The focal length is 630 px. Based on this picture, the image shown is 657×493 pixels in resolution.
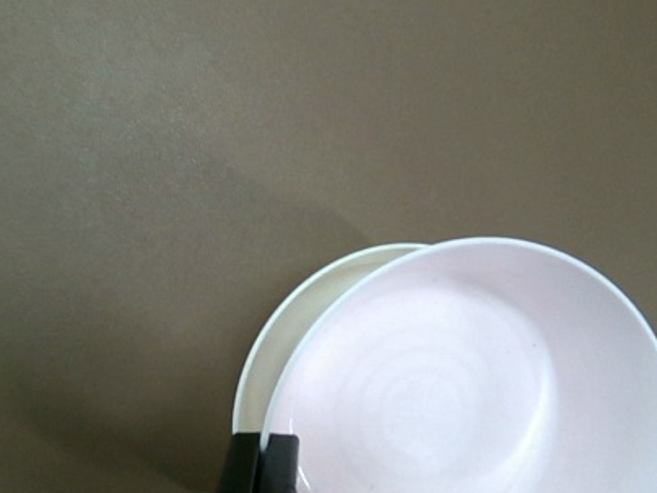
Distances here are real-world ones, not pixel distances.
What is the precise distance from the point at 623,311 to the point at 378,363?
78 millimetres

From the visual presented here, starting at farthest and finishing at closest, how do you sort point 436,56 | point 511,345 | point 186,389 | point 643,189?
point 643,189 → point 436,56 → point 186,389 → point 511,345

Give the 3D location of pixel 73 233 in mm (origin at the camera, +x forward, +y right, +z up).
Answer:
(221, -91, 5)

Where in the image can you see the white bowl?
(306, 324)

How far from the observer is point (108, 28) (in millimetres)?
222

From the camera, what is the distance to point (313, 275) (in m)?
0.243

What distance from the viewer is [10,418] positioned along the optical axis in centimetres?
21.6

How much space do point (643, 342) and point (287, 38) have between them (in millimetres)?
162

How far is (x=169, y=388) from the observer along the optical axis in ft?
0.762

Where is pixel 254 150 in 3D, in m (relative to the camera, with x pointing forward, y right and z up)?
(0.239, -0.028, 0.037)

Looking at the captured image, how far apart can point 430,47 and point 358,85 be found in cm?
3.6

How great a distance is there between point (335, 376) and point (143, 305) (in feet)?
0.247

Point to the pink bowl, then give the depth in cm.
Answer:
[477, 422], 21.6 cm

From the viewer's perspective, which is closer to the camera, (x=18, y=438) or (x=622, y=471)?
(x=622, y=471)

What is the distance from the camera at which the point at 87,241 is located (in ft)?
0.729

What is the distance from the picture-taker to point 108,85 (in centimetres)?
22.3

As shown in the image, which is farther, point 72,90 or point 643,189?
point 643,189

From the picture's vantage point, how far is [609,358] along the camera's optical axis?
0.186m

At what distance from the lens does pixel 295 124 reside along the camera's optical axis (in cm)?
24.4
